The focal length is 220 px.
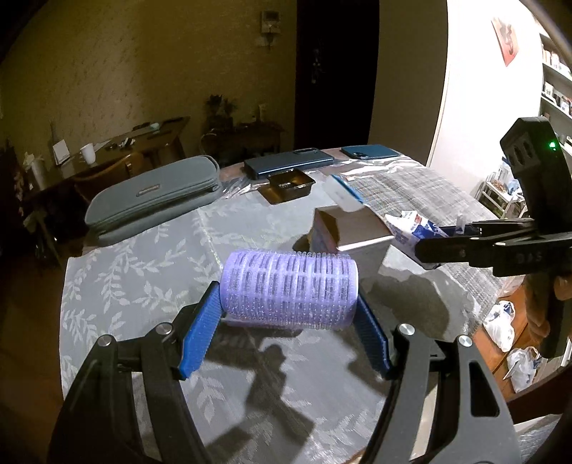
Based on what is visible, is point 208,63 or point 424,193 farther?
point 208,63

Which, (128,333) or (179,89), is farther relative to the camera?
(179,89)

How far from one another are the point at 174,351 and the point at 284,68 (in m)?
1.851

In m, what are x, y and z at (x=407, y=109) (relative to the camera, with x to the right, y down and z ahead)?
(0.440, -0.444, 0.605)

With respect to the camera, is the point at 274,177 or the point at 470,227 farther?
the point at 274,177

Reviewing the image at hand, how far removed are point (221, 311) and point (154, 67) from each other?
183.4 centimetres

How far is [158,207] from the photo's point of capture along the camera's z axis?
9.93 inches

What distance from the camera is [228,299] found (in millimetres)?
103

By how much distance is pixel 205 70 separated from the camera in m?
1.210

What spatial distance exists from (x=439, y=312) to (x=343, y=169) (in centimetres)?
29.3

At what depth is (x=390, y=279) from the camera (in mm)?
200

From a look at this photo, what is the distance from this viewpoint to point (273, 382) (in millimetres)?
132

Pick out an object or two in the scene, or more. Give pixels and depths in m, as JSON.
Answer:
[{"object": "lilac bristled plastic hair roller", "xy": [289, 288], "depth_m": 0.100}]

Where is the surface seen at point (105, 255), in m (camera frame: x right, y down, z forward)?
(-0.234, 0.029, 0.217)

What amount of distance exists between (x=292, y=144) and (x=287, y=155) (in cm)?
154.2

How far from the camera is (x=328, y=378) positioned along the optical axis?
0.133m

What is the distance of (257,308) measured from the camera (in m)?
0.100

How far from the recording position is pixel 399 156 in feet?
1.510
